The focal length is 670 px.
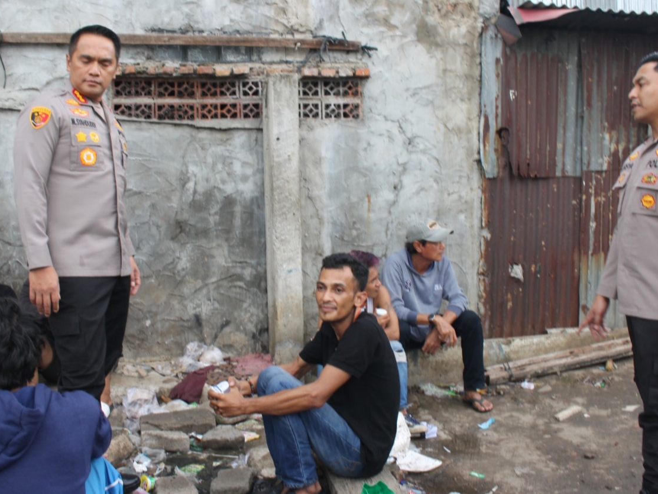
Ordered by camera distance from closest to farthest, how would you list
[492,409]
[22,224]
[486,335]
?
1. [22,224]
2. [492,409]
3. [486,335]

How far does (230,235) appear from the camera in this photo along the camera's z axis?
16.9ft

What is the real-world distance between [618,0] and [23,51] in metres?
5.31

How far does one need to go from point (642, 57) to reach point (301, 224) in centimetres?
324

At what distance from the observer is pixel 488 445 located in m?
4.10

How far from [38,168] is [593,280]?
4.52m

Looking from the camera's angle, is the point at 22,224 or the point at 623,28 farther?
the point at 623,28

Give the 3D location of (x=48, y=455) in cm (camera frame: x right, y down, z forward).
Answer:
(-83, 61, 201)

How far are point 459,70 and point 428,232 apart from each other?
1.46m

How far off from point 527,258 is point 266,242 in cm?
218

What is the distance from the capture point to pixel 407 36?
5.22 m

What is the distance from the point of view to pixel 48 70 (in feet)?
15.6

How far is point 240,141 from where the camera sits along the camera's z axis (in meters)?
5.07

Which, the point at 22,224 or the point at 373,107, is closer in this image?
the point at 22,224

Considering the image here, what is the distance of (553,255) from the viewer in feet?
18.5

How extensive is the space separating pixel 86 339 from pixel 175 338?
81.8 inches

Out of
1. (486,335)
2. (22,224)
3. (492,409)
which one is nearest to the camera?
(22,224)

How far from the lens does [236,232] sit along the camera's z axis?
5.15m

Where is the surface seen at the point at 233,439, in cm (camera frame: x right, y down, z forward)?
(-55, 110, 386)

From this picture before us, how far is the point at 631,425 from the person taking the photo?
4372 mm

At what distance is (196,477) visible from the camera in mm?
3552

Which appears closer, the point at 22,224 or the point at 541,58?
the point at 22,224

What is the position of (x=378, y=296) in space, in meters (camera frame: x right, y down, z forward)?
(0.35, 0.35, 4.69)
